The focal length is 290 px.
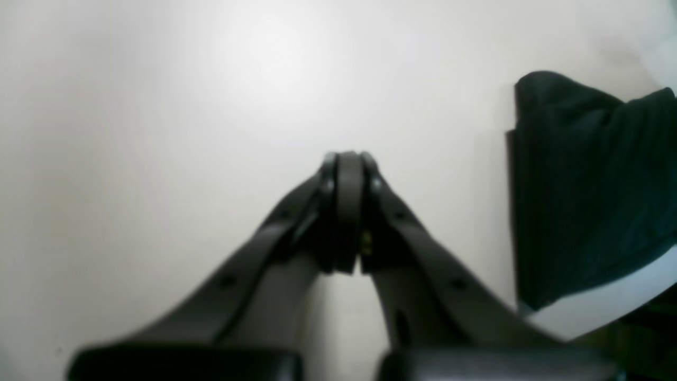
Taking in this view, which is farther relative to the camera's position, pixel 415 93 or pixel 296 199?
pixel 415 93

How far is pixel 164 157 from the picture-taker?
0.374ft

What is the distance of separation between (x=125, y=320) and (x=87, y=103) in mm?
82

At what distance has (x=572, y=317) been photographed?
0.211 meters

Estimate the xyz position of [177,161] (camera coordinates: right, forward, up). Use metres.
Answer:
(-0.067, 0.116, 0.013)

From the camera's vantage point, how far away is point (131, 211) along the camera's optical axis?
109mm

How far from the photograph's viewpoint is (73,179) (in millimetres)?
102

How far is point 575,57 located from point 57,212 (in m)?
0.342

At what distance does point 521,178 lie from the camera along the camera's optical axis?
0.190 m

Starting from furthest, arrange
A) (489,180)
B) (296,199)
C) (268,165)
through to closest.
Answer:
1. (489,180)
2. (268,165)
3. (296,199)

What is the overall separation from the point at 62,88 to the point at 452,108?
0.604ft

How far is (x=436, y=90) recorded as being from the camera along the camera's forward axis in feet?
0.560

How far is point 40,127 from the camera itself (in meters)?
0.099

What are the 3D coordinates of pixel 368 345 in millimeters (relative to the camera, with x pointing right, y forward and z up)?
(12, 143, -76)

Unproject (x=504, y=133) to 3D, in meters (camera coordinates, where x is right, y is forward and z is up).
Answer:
(0.108, 0.194, 0.041)

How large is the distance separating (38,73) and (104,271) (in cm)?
7.4

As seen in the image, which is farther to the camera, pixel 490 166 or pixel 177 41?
pixel 490 166

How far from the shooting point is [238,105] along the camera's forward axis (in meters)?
0.126

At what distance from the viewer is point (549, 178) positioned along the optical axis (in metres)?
0.191

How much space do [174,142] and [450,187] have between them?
0.474ft

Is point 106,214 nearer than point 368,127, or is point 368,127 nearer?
point 106,214

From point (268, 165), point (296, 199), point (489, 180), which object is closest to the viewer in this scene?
point (296, 199)

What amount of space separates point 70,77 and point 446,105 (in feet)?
0.579
